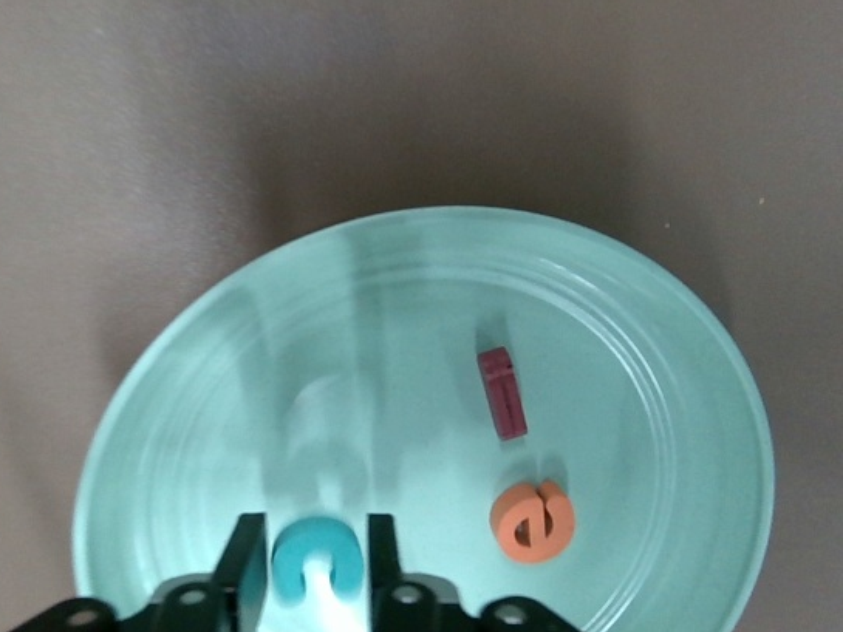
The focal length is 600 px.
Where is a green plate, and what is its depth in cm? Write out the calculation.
Position in the image: (314, 388)
Edges: (122, 386), (772, 472)
Span in the image = √((772 - 122)² + (472 - 386)²) = 656 px
True span ≈ 17.9 cm
Distance = focal length · true span / span in the image = 600 · 17.9 / 656 = 16.4 cm
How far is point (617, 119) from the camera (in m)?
0.16
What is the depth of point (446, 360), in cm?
17.2
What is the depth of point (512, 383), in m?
0.17
